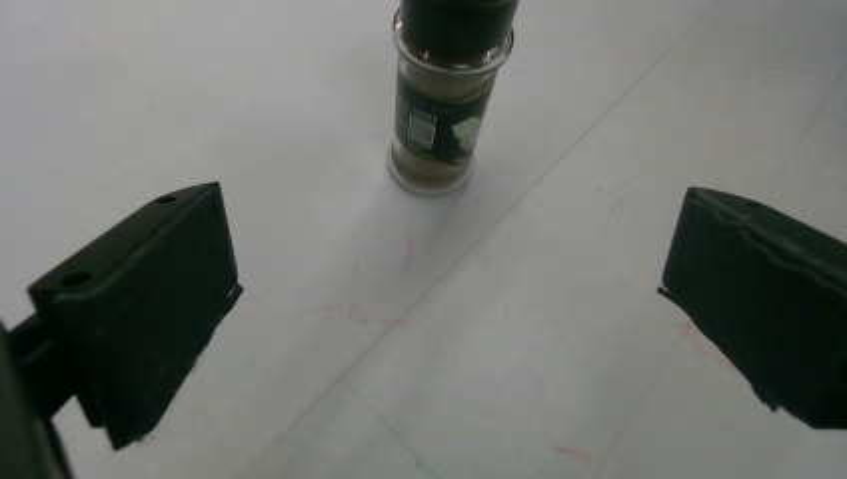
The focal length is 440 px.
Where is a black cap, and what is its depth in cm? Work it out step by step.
Position in the image: (454, 26)
Edge pixels: (404, 28), (510, 28)
Size in pixels = 510 − 404 = 106 px
Physical size ≈ 3.5 cm
Distance = focal length × physical size / size in pixels = 440 × 3.5 / 106 = 14.5 cm
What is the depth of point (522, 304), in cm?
18.5
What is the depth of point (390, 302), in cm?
18.0
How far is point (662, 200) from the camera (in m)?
0.219
